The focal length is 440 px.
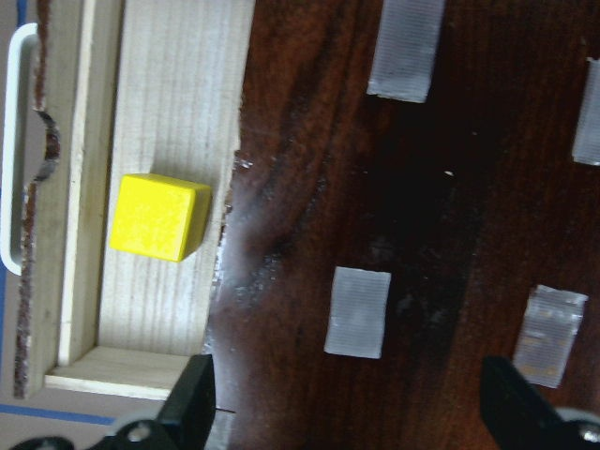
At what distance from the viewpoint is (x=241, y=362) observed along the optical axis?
0.256m

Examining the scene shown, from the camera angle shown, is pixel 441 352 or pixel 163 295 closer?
pixel 441 352

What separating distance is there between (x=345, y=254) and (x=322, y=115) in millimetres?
78

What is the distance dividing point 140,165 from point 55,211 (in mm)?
69

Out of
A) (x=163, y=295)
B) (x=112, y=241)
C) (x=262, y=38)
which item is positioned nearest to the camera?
(x=262, y=38)

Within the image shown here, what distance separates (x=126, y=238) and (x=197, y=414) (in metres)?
0.190

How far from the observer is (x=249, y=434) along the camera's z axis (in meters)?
0.262

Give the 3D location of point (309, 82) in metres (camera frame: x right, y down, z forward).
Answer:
(0.001, -0.076, 0.235)

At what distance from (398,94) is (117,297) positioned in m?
0.267

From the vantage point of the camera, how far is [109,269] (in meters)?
0.349

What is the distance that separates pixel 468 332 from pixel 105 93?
0.284 metres

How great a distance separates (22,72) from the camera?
0.282 m

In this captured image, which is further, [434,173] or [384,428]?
[384,428]

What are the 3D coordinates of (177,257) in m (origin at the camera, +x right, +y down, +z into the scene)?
(-0.085, 0.022, 0.286)

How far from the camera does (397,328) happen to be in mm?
256

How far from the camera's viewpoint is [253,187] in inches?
9.57

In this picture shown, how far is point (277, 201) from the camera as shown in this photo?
9.62 inches

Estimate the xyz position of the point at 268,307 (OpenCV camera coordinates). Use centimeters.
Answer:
(-2.3, 4.8, 25.2)

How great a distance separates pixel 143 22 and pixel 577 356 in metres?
0.359

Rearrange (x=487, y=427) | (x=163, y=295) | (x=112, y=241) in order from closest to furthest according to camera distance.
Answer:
(x=487, y=427)
(x=112, y=241)
(x=163, y=295)

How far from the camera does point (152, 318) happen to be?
35.6cm

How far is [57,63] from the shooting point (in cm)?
25.5

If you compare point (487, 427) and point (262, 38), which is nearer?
point (487, 427)
